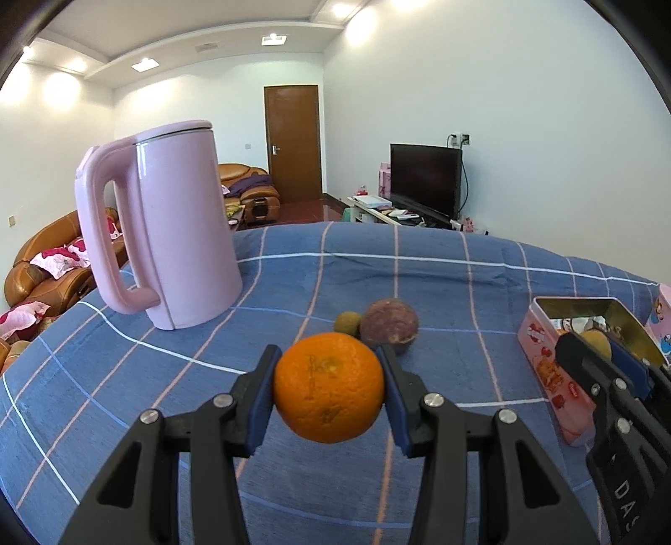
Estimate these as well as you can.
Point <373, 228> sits 12.7 inches from the camera.
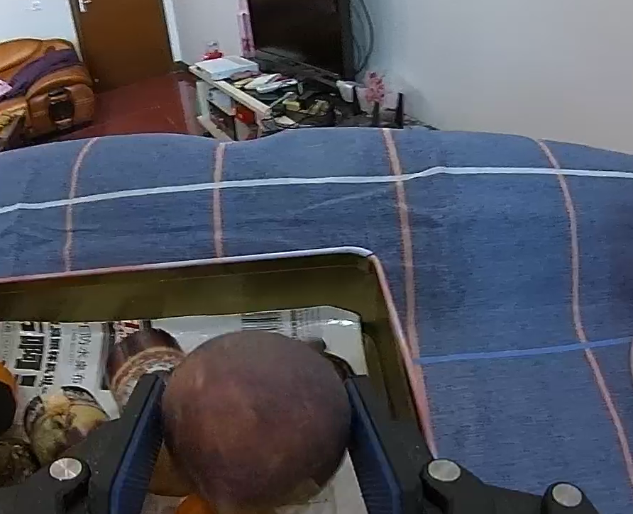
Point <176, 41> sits 151.0 inches from the camera.
